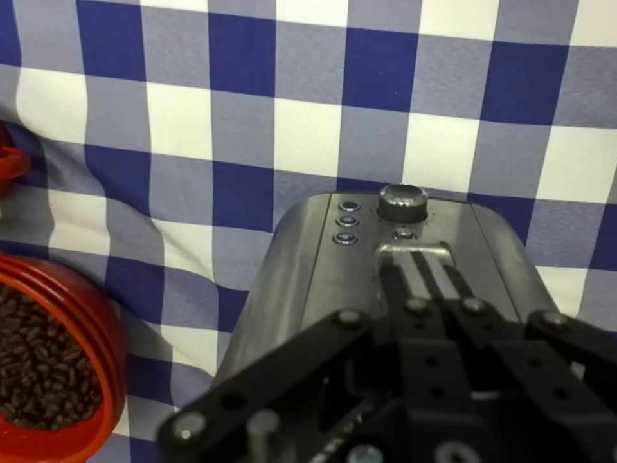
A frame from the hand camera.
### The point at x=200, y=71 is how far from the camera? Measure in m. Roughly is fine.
Roughly 0.29 m

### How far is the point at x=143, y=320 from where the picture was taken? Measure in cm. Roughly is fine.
Roughly 35 cm

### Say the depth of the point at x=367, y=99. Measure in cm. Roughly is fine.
Roughly 27 cm

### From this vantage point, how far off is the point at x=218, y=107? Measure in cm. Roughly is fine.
Roughly 29 cm

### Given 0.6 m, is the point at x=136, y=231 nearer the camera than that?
Yes

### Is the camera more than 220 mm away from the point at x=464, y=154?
Yes

